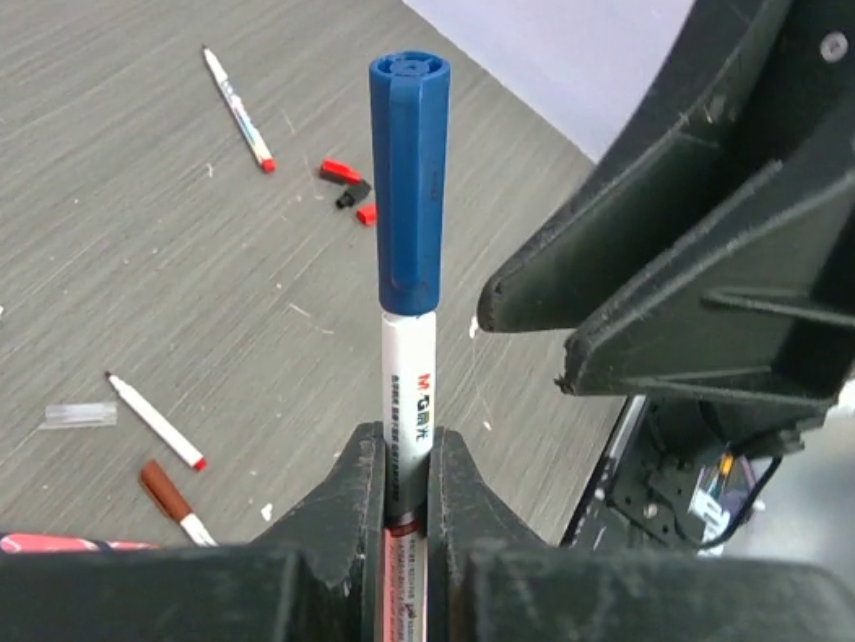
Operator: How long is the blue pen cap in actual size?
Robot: Best guess, 4.2 centimeters.
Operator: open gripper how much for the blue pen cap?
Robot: I'd say 1.1 centimeters.
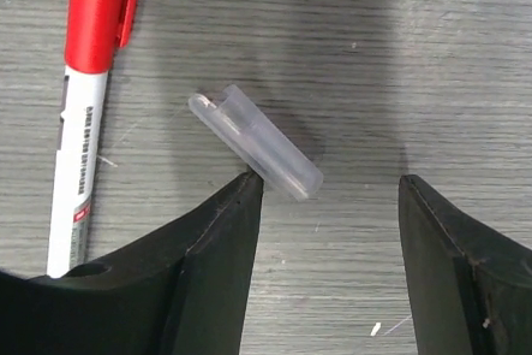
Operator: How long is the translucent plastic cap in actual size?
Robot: Best guess, 4.1 centimeters.
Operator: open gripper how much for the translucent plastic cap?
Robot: I'd say 1.5 centimeters.
